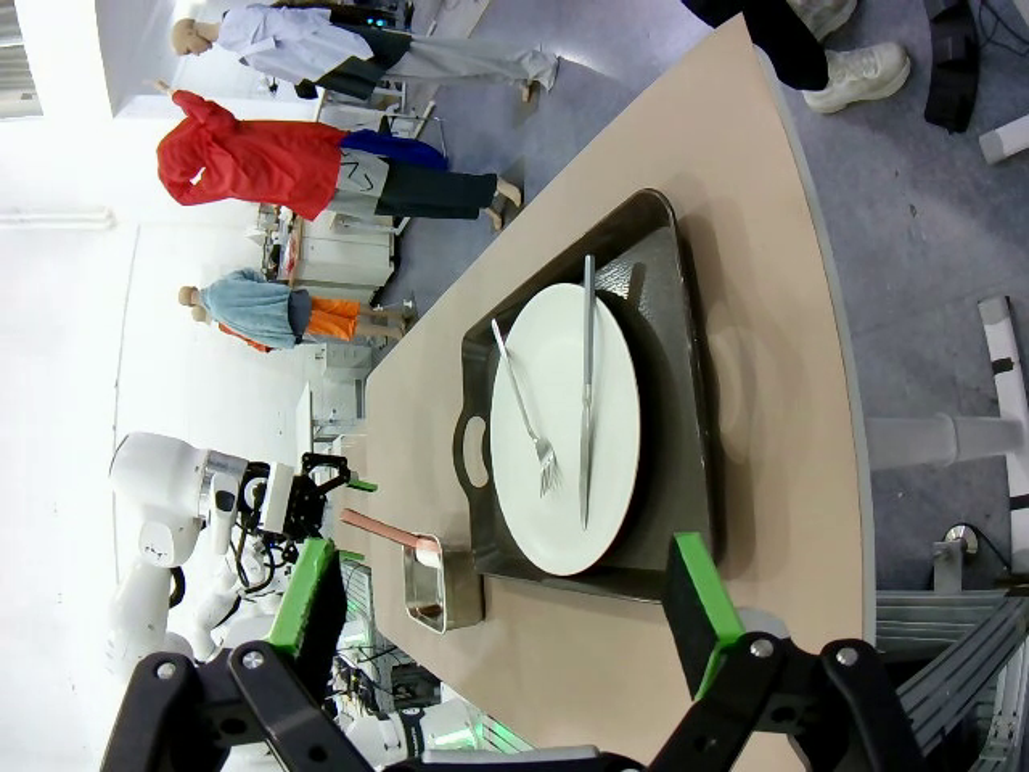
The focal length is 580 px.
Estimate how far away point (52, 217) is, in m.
3.835
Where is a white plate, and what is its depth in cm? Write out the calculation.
Location: (544, 341)
Opposite edges: (565, 285), (565, 574)
Size in the image = 574 - 285 = 289 px
Actual size ~ 25.4 cm
Depth = focal length * actual size / size in the image = 580 * 25.4 / 289 = 51.0 cm
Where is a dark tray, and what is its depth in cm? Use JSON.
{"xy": [645, 266], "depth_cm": 43.8}
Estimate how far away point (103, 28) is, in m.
2.499
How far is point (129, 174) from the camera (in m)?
3.896
